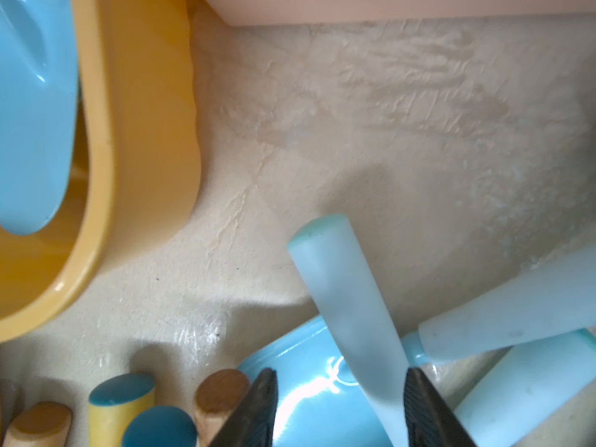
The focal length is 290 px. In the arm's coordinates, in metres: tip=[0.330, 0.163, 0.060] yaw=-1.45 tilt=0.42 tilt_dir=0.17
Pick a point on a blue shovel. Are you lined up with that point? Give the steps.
Blue shovel: pixel (347, 295)
Spot straight below the gripper: (342, 368)
Error right in the image: about 0.001 m
Error up in the image: about 0.028 m
Image right, in the arm's axes = (cos(yaw), sin(yaw)) = (cos(-1.45), sin(-1.45)) = (0.121, -0.993)
Image up, in the arm's axes = (-sin(yaw), cos(yaw)) = (0.993, 0.121)
Move = error right * image right + error up * image up = 0.001 * (0.121, -0.993) + 0.028 * (0.993, 0.121) = (0.028, 0.002) m
Target = tip + move = (0.330, 0.163) + (0.028, 0.002) = (0.358, 0.165) m
Distance to move = sqrt(0.028^2 + 0.002^2) = 0.028 m
Lined up (within 0.02 m)? 0.028 >= 0.02, so no
